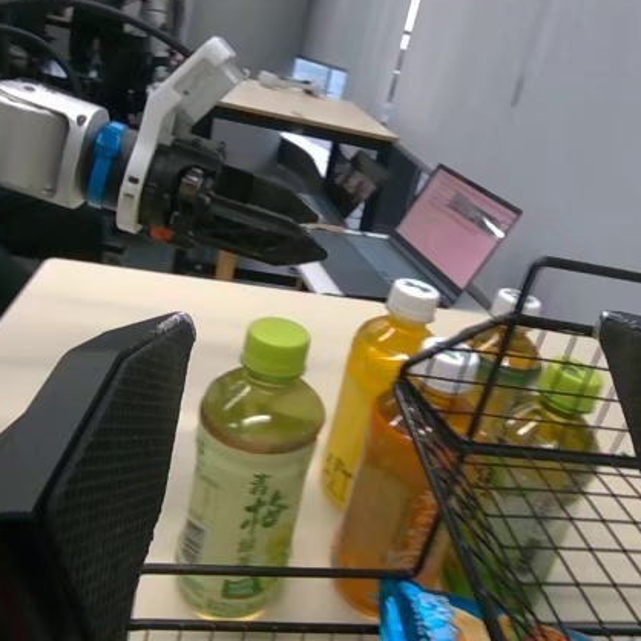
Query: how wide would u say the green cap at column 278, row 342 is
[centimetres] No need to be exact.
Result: 3 cm
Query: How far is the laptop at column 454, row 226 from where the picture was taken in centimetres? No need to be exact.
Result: 119 cm
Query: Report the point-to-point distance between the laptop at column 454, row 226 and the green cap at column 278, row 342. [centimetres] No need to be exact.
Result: 94 cm
